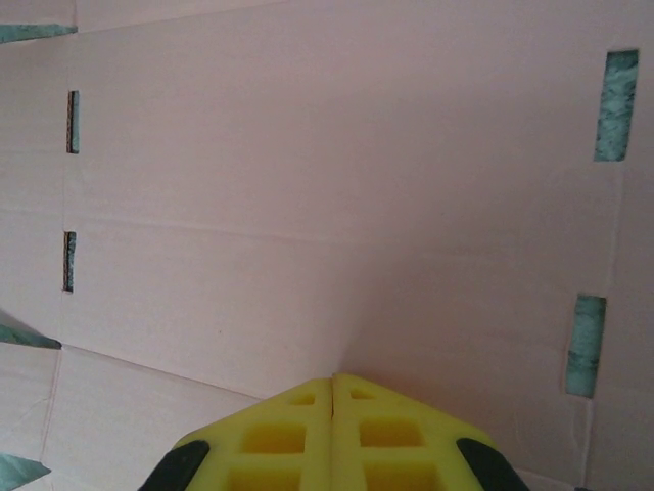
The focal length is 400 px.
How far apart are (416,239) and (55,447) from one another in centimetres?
14.5

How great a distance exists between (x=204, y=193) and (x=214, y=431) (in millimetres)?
64

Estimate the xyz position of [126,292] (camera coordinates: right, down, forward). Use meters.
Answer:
(-0.063, 0.014, 0.123)

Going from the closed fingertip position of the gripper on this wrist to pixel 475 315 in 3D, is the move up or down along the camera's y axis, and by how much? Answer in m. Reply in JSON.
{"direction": "up", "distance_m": 0.021}

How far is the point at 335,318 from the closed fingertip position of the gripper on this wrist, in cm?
1.8

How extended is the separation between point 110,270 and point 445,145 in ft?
0.348

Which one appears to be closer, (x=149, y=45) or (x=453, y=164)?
(x=453, y=164)

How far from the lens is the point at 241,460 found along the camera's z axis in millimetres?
59

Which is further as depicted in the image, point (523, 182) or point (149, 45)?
point (149, 45)

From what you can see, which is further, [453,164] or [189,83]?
[189,83]

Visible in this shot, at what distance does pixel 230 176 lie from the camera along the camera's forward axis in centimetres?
10.7

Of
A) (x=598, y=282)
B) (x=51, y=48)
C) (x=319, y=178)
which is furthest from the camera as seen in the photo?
(x=51, y=48)

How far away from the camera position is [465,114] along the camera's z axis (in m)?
0.084

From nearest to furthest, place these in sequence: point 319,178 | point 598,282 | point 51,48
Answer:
point 598,282 → point 319,178 → point 51,48

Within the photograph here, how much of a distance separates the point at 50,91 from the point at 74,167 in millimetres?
28

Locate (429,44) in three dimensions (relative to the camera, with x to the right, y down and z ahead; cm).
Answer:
(2.2, -4.4, 8.7)

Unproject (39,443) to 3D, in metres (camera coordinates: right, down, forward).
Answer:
(-0.104, 0.071, 0.142)

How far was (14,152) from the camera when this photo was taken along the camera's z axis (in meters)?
0.141

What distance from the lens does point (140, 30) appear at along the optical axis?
0.386 feet

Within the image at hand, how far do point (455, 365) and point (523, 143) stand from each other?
4.8 centimetres

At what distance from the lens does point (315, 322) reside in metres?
0.098

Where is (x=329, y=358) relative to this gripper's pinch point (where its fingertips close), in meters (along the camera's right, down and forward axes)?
(-0.001, -0.008, 0.004)

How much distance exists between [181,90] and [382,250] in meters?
0.073

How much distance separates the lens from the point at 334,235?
0.096m

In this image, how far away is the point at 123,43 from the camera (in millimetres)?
121

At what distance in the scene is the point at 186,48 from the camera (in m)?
0.111

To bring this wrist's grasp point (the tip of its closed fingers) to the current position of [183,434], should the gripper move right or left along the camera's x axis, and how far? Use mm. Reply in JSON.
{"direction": "left", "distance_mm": 44}
